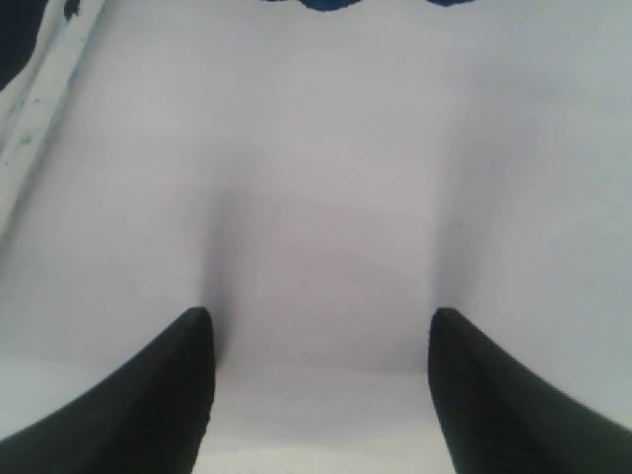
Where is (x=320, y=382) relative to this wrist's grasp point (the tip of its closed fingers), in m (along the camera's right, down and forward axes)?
(0.000, 0.013, 0.011)

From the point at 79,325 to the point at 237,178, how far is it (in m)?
0.057

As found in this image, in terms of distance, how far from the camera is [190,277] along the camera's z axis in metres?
0.131

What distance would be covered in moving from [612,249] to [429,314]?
53 millimetres

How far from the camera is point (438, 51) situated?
136mm

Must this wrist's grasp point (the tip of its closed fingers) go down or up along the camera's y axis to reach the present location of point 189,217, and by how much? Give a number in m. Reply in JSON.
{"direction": "up", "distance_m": 0.031}

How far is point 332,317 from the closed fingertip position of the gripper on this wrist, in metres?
0.013

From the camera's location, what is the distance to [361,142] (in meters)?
0.134

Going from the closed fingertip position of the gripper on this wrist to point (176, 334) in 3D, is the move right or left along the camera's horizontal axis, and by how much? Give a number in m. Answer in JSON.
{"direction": "left", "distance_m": 0.030}

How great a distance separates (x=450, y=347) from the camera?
10.2cm

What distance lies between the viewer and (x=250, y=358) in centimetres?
13.1

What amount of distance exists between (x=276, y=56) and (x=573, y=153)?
0.282 ft

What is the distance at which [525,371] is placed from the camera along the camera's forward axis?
87 millimetres

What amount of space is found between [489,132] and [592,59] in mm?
35

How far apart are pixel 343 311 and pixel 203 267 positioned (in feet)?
0.130

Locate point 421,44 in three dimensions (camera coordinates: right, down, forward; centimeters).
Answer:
(3.0, -4.7, 13.6)

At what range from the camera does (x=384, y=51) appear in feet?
0.446

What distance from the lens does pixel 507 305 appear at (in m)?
0.132

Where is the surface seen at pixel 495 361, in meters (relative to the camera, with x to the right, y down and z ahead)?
(0.033, 0.027, 0.090)

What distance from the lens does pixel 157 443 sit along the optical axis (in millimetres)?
83

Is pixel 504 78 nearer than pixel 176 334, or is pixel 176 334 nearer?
pixel 176 334

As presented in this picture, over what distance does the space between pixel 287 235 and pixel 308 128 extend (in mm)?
30

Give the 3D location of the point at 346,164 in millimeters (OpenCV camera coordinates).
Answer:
(9, -14, 134)
